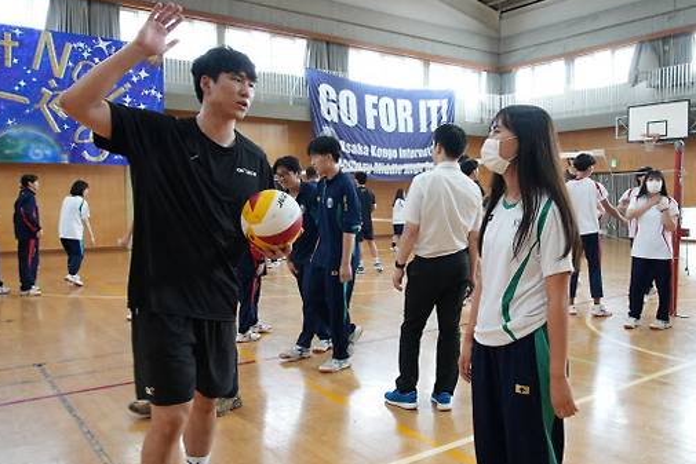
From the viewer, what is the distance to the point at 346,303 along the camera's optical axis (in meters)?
4.72

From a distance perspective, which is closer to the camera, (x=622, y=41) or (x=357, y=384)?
(x=357, y=384)

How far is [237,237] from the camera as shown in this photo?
234 cm

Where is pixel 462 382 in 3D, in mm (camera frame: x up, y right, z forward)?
(-1198, 915, 4563)

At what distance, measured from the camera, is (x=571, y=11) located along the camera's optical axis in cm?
2043

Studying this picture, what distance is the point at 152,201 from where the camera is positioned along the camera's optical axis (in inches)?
86.1

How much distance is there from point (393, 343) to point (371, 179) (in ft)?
46.0

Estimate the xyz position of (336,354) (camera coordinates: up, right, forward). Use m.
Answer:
(-1.04, -0.09, 4.88)

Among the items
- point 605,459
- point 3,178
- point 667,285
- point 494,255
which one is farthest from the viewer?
point 3,178

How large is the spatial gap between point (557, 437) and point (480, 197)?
7.49 feet

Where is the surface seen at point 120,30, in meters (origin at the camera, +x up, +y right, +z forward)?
(5.42, -6.10, 15.76)

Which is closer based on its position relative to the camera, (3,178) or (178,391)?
(178,391)

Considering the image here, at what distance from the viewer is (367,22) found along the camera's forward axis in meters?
19.4

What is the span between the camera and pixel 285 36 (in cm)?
1819

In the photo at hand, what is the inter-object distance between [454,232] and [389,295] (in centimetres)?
496

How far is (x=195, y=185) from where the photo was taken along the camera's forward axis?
2.23 m

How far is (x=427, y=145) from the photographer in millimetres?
19846

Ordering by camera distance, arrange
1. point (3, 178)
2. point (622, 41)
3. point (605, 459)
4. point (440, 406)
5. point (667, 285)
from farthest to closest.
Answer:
point (622, 41) > point (3, 178) > point (667, 285) > point (440, 406) > point (605, 459)

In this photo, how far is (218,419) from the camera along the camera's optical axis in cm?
385

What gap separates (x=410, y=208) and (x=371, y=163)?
49.2ft

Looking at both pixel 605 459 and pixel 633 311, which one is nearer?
pixel 605 459

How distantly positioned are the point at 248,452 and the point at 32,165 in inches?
551

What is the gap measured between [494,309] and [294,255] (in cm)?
358
